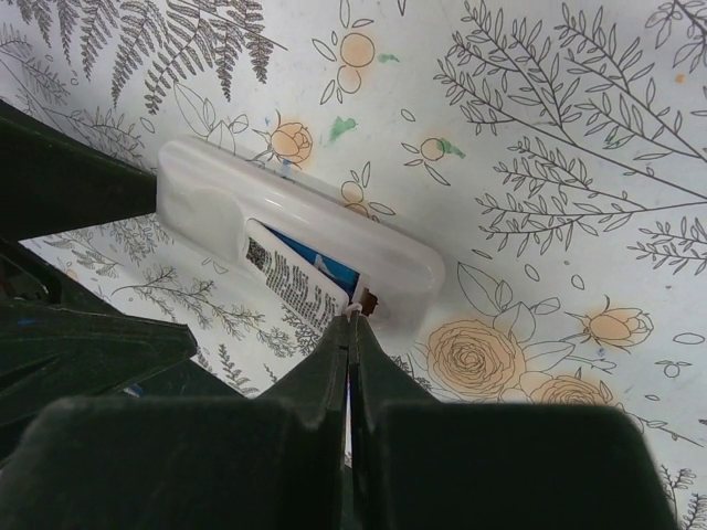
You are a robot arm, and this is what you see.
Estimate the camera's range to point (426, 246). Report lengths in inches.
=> 6.7
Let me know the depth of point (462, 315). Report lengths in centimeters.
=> 17.6
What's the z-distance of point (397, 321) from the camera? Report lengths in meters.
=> 0.164
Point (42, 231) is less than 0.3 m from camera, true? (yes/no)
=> yes
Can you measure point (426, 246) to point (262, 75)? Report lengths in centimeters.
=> 9.2
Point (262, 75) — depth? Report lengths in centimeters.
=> 16.8
